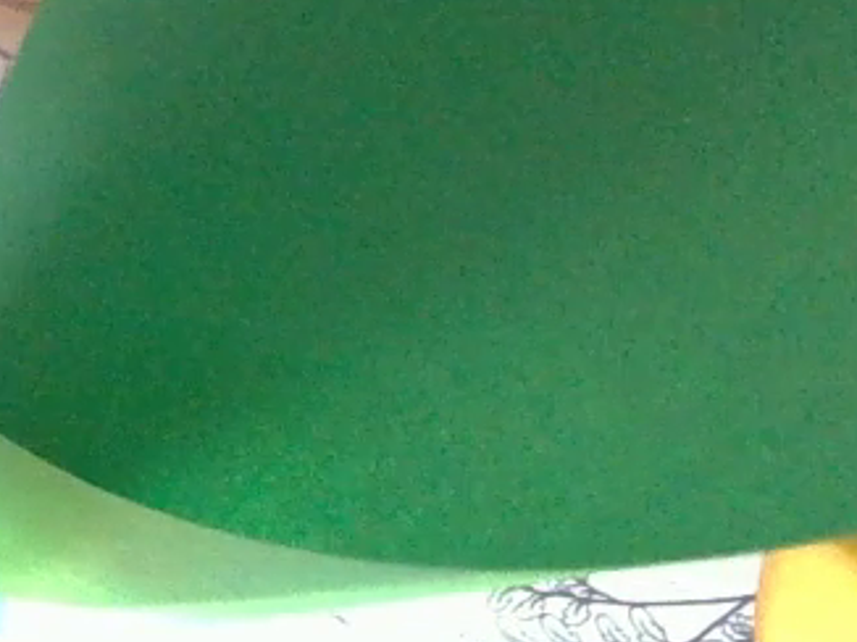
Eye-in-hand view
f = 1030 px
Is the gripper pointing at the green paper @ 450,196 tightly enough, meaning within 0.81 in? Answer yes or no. no
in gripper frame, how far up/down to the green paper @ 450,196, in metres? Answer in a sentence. The up/down offset of the green paper @ 450,196 from the tool axis, in the end effector's frame, is 0.033 m up.
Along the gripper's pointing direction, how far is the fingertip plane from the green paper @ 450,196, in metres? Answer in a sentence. Along where the gripper points, the separation between its tips and the green paper @ 450,196 is 0.009 m.
